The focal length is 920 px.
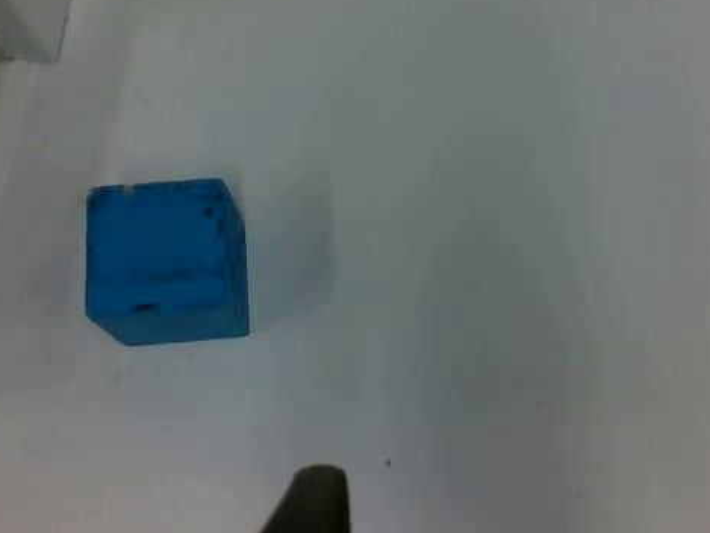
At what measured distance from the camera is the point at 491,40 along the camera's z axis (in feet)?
1.357

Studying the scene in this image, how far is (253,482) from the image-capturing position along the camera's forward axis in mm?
355

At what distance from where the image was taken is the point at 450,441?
0.356 metres

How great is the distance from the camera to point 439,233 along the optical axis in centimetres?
38.5

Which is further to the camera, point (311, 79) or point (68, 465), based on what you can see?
point (311, 79)

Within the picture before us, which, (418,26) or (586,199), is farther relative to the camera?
(418,26)

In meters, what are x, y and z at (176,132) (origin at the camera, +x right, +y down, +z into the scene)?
(-0.077, -0.058, 0.406)

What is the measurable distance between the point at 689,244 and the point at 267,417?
18.6 cm

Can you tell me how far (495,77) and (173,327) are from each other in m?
0.178

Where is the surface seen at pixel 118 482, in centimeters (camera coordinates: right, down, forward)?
(-9.0, 8.3, 35.8)

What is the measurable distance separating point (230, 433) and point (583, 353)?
0.469 ft

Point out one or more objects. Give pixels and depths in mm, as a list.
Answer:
- block [167, 264]: 333 mm

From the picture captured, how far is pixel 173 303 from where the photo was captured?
0.329 meters

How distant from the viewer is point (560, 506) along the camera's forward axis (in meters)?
0.346

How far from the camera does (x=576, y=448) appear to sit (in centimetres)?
35.3

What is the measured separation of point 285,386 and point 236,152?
0.106 m

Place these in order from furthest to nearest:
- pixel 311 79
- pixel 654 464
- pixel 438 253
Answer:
pixel 311 79, pixel 438 253, pixel 654 464

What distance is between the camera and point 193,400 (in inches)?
14.45
